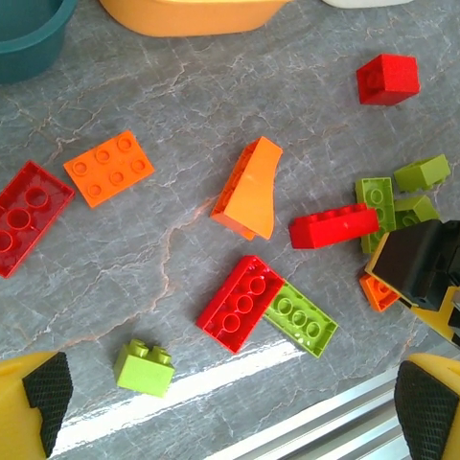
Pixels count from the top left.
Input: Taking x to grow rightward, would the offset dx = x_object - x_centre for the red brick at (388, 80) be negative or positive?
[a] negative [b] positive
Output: b
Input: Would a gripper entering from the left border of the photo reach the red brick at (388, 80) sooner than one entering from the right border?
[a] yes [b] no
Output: b
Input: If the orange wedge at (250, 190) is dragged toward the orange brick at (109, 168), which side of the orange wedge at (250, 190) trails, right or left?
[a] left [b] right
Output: b
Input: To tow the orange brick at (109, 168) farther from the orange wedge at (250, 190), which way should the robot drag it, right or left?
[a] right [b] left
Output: b
